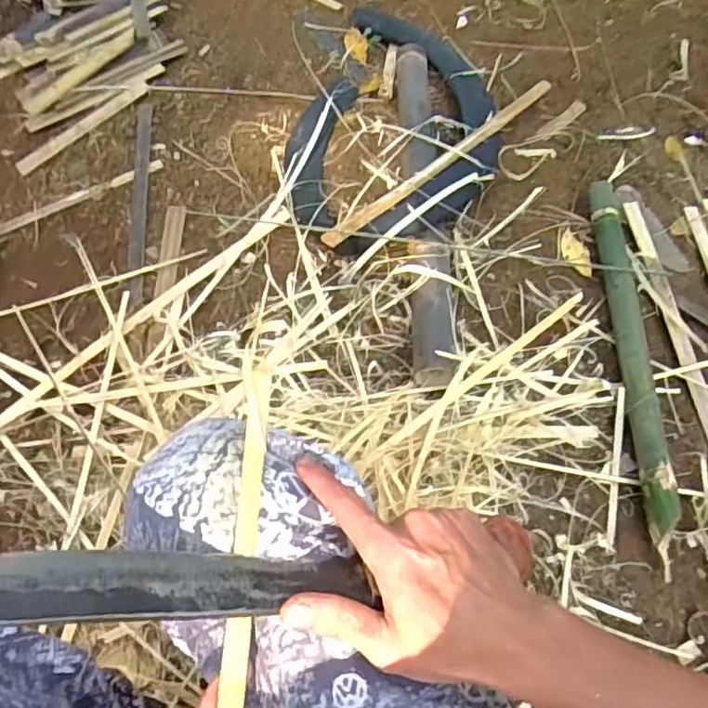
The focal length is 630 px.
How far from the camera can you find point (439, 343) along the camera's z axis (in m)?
0.872

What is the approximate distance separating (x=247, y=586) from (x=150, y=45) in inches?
42.77

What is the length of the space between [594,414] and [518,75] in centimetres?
77.3

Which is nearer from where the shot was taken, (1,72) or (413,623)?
(413,623)

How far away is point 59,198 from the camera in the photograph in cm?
100.9

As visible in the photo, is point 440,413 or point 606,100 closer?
point 440,413

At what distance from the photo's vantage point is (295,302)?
37.80 inches

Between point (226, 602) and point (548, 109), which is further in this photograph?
point (548, 109)

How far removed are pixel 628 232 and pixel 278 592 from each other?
0.930m

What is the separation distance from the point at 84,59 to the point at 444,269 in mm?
714

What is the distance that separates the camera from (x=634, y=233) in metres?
1.057

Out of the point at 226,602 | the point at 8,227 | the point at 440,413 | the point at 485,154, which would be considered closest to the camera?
the point at 226,602

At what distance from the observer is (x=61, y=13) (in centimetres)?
111.6

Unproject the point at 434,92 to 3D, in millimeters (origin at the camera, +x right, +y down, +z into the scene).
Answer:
(158, -514, 1241)

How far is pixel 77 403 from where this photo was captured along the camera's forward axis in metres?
0.842

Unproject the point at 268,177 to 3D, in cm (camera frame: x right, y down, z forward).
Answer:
(-14.6, -29.9, 107.2)

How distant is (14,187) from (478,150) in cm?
79.2

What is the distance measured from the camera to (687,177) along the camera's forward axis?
113.1 centimetres

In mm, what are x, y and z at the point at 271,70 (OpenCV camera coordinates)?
(-158, -547, 1215)

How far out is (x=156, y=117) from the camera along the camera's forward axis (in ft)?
3.488

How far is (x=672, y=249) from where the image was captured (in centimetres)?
105.8

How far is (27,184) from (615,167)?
1.026m

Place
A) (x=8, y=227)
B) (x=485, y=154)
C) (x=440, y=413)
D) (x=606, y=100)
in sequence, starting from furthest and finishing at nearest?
(x=606, y=100), (x=485, y=154), (x=8, y=227), (x=440, y=413)
